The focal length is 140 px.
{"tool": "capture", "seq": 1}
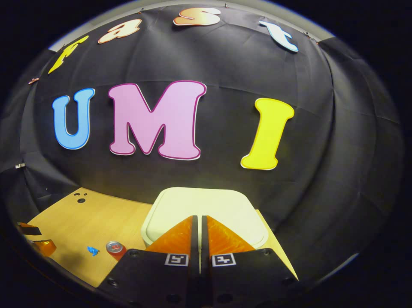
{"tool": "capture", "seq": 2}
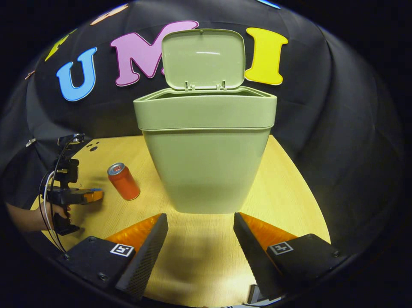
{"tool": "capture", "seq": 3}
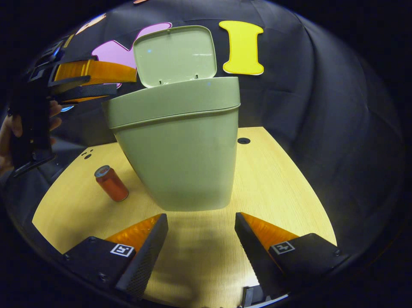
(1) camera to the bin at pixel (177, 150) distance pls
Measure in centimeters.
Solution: 18.7 cm
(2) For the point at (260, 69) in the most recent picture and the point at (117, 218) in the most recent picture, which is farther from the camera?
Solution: The point at (260, 69) in the most recent picture
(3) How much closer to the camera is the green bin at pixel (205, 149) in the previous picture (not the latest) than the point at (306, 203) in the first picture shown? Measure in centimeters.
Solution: 31.6 cm
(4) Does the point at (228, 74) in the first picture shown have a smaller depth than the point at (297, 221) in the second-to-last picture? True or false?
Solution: False
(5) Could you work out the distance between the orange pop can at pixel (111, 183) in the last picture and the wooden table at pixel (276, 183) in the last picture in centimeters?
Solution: 44.8 cm
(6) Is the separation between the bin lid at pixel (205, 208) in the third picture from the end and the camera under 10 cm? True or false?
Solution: False
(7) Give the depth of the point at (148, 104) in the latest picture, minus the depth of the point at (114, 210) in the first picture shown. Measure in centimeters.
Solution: -37.8 cm
